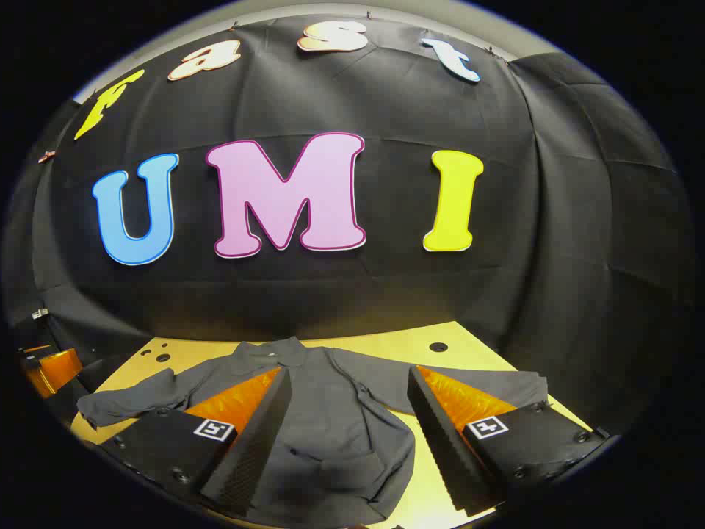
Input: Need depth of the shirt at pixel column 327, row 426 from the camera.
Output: The camera is 33.6 centimetres from the shirt at pixel column 327, row 426.
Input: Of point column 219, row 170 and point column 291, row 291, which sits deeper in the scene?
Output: Farther: point column 291, row 291
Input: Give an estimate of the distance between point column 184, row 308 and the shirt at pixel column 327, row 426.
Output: 54.1 centimetres
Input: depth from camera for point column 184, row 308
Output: That's 55.5 centimetres.
